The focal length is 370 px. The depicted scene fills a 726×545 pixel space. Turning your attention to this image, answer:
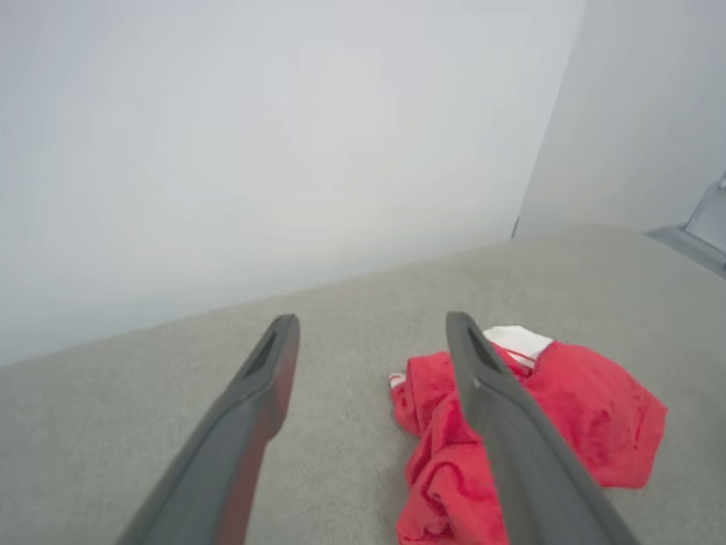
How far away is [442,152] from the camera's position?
0.625 meters

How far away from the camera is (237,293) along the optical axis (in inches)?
24.03

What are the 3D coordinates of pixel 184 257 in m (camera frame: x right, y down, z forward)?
(-0.255, -0.021, 0.542)

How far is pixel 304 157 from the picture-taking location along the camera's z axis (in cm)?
53.5

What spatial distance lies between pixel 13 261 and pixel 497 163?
741 mm

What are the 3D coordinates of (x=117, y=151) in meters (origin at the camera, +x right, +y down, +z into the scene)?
(-0.283, -0.140, 0.438)

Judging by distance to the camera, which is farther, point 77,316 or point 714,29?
point 714,29

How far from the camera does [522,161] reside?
2.346 ft

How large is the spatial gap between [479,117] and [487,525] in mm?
596

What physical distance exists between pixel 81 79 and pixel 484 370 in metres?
0.494

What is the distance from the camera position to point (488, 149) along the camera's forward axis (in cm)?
66.3

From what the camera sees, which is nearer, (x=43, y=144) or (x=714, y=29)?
(x=43, y=144)

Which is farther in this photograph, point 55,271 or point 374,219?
point 374,219

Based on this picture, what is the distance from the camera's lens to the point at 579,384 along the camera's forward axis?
0.816 ft

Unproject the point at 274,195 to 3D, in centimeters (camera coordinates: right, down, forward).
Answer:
(-12.7, -11.1, 54.7)

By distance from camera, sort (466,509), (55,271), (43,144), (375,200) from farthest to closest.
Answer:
1. (375,200)
2. (55,271)
3. (43,144)
4. (466,509)

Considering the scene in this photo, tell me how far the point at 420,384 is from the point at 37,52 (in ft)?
1.563

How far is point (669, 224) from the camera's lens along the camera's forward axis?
1.227m

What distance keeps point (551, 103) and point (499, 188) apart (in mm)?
171

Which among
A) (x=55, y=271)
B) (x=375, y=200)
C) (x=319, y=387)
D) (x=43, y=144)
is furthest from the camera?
(x=375, y=200)

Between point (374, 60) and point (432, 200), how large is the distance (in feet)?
0.842

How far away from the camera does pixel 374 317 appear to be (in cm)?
42.7

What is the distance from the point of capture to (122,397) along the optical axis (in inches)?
13.07
